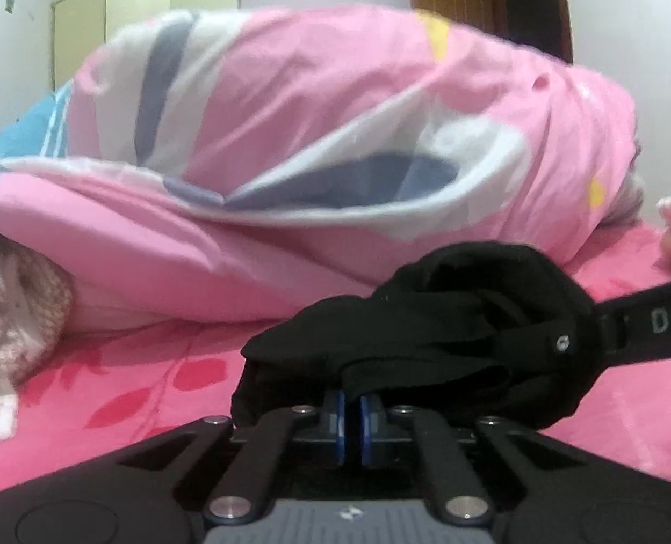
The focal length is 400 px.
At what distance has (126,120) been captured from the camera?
1.104ft

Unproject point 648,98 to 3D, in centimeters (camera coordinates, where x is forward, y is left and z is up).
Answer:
(117.6, -129.1, 75.7)

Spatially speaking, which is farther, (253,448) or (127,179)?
(127,179)

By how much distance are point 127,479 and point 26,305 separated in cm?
38.0

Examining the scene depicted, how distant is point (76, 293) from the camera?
346 millimetres

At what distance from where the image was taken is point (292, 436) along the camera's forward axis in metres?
0.090

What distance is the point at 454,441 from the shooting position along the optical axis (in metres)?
0.081

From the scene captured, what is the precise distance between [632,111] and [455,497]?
0.947 metres

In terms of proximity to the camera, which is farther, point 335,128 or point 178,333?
point 178,333

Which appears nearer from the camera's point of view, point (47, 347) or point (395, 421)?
point (395, 421)

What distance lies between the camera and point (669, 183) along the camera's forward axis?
1.168 metres

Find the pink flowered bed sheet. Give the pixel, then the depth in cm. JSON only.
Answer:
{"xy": [142, 386], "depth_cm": 29.9}

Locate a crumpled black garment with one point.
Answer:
(431, 326)

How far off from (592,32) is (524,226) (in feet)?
6.037

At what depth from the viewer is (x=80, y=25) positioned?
4.792 feet

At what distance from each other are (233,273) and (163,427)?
0.139m

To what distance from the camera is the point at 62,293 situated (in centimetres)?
33.8

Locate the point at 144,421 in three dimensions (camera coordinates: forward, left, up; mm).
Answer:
(257, 142, -108)

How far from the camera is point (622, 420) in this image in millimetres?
207
